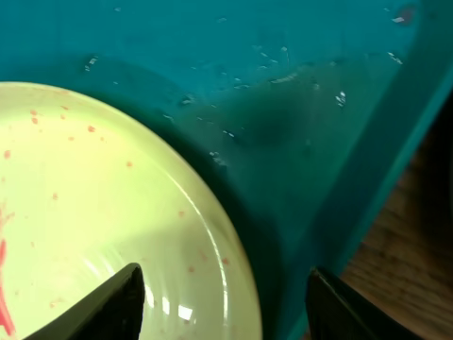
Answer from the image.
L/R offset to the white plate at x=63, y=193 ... 67 millimetres to the left
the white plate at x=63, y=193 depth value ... 127 millimetres
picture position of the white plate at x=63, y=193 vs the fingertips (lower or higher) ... higher
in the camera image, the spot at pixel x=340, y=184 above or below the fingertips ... above
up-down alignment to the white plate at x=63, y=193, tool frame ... 9 millimetres up
